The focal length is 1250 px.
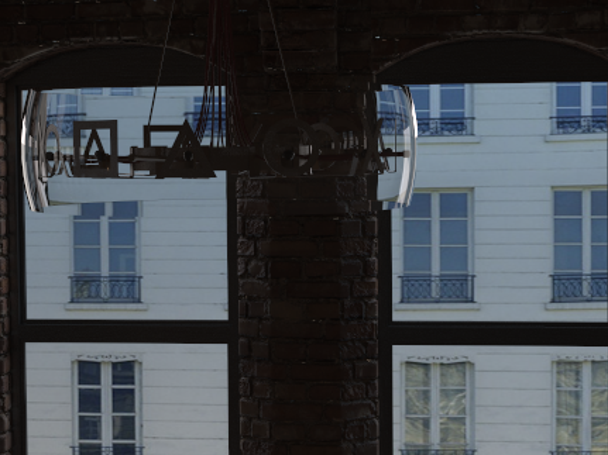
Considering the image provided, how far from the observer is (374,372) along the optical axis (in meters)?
4.78

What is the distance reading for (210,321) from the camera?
4941 millimetres

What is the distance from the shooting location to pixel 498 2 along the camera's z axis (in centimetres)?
452

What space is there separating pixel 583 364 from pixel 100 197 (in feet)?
9.81

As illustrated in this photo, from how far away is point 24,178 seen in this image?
95.7 inches

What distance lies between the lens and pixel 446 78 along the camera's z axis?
15.6ft

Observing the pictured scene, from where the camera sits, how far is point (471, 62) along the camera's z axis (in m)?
4.74

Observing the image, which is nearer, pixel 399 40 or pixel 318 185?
pixel 318 185

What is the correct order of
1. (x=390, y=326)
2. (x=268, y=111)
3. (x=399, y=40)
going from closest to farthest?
(x=268, y=111) → (x=399, y=40) → (x=390, y=326)

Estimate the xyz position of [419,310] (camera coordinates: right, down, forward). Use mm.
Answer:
(449, 322, 4867)

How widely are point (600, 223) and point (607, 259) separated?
0.14 m

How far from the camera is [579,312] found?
15.8 ft

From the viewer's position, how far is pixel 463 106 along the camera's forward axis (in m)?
4.80

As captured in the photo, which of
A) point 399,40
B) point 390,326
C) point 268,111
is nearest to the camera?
point 268,111

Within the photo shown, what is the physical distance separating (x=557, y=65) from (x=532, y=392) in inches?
49.3

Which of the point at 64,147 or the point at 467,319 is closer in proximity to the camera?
the point at 64,147

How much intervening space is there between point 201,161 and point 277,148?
0.44 feet

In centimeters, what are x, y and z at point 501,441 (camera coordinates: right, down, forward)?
(76, 82, 485)

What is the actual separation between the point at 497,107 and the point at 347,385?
120 cm

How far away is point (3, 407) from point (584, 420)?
2260mm

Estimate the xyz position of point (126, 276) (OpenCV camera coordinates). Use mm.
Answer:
(-707, 195, 4969)

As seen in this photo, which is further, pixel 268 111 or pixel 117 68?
pixel 117 68

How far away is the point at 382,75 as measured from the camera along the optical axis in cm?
478
